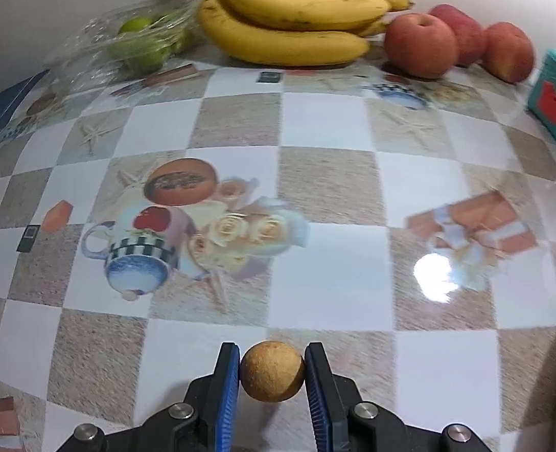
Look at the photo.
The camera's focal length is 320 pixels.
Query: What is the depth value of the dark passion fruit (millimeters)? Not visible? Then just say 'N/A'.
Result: N/A
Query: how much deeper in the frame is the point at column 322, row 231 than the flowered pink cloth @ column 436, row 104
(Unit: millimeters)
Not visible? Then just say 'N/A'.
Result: N/A
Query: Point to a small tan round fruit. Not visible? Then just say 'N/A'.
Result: column 273, row 377
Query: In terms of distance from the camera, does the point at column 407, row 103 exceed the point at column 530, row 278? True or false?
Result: true
